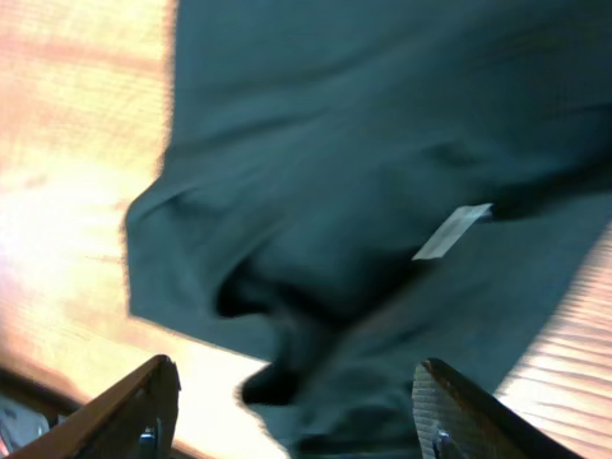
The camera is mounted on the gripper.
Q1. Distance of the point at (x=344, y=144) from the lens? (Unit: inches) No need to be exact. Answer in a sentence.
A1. The point at (x=344, y=144) sits about 8 inches away.

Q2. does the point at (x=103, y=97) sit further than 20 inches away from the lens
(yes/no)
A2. No

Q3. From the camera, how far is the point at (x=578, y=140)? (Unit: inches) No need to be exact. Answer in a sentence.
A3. That's 7 inches.

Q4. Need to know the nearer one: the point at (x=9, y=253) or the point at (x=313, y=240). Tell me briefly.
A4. The point at (x=313, y=240).

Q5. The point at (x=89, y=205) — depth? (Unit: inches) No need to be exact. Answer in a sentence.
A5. The camera is 11 inches from the point at (x=89, y=205).

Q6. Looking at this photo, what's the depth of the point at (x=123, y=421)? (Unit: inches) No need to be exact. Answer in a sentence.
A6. I'd estimate 3 inches.

